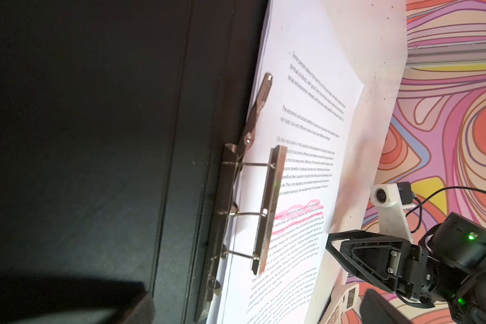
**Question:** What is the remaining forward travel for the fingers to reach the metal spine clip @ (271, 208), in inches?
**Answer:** About 1.4 in

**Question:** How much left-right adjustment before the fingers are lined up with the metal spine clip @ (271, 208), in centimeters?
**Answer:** 1.2 cm to the right

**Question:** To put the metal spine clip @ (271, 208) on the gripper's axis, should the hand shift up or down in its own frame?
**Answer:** Up

